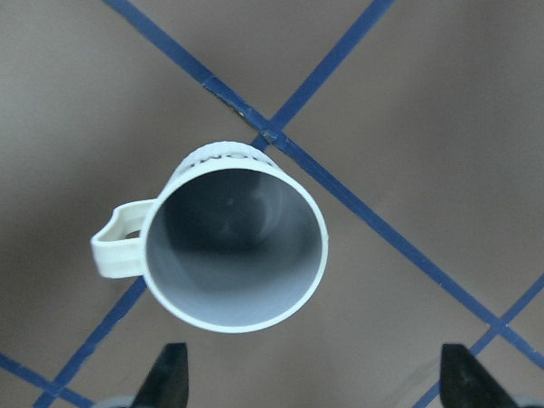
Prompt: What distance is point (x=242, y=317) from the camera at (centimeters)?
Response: 20.6

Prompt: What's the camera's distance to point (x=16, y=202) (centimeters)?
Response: 26.4

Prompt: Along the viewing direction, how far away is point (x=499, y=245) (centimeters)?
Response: 31.5

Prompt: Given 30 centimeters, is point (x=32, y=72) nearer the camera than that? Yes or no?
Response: yes

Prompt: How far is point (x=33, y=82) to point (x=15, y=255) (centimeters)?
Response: 11.1

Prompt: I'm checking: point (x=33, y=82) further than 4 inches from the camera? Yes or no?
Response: yes

